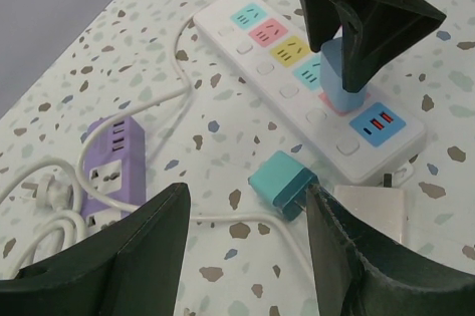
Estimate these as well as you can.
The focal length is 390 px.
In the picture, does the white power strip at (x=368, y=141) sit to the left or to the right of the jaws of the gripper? Right
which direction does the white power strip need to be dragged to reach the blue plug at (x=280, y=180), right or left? Left
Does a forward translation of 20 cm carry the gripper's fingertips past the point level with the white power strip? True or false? True
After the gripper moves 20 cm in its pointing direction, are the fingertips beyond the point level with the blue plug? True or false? True
